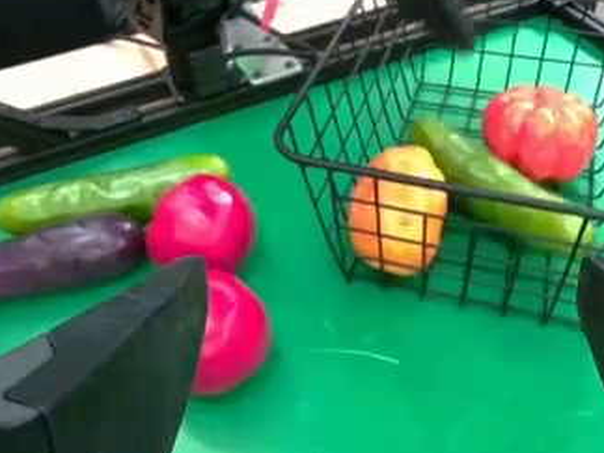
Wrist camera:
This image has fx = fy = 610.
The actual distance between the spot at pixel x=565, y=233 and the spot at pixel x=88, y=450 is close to 0.349 m.
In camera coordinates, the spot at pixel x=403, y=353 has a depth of 0.367 m.
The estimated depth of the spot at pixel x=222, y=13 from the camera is 0.492 m.
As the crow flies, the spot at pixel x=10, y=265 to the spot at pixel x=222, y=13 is 0.249 m.
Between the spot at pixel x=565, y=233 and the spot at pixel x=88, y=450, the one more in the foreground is the spot at pixel x=88, y=450.
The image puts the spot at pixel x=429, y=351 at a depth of 0.366 m.
